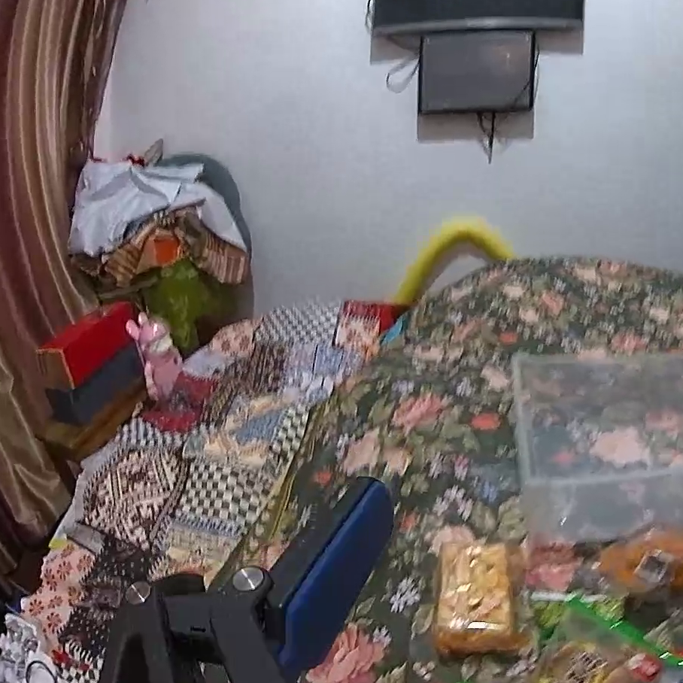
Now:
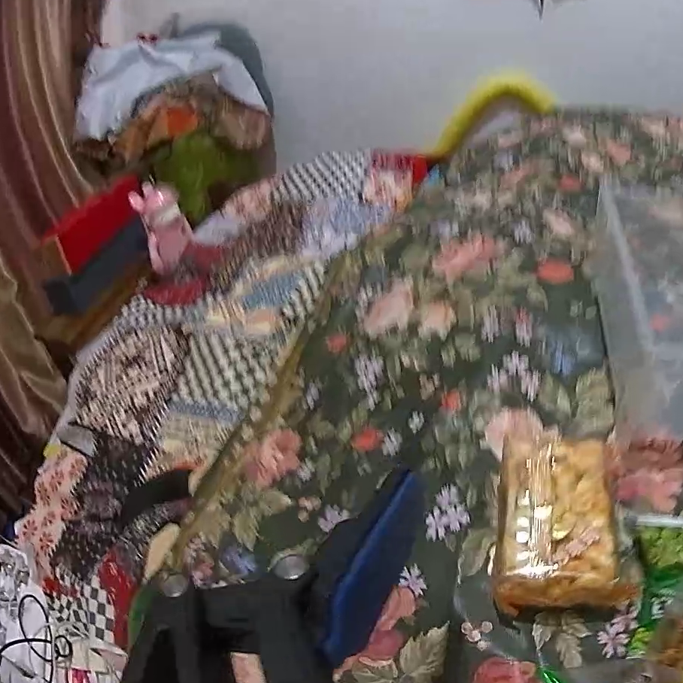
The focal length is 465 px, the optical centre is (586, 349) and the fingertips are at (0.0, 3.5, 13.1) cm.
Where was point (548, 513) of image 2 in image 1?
[467, 589]
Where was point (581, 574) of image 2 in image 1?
[487, 626]
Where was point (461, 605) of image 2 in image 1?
[414, 652]
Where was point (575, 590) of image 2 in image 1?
[484, 637]
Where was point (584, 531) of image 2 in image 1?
[490, 599]
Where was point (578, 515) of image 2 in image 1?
[487, 590]
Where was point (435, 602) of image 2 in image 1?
[397, 651]
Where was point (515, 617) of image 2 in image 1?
[449, 659]
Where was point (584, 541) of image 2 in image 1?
[490, 605]
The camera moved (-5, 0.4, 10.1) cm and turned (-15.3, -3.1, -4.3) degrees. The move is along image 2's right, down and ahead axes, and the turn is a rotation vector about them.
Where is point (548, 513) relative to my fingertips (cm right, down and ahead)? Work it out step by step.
Same point in image 1: (467, 589)
Lens distortion: too large to triangulate
Depth: about 17.6 cm
Right of the camera: about -1.5 cm
Down from the camera: about 6.5 cm
Offset = (right, down, depth) - fingertips = (-1.5, 6.5, 17.6) - (0.0, 3.5, 13.1) = (-1.5, 3.0, 4.5) cm
Between the fingers? no
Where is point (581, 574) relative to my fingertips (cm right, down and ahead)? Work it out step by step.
Same point in image 1: (487, 626)
Lens distortion: too large to triangulate
Depth: about 15.8 cm
Right of the camera: about -0.2 cm
Down from the camera: about 8.4 cm
Offset = (right, down, depth) - fingertips = (-0.2, 8.4, 15.8) - (0.0, 3.5, 13.1) = (-0.2, 4.9, 2.7) cm
Between the fingers? no
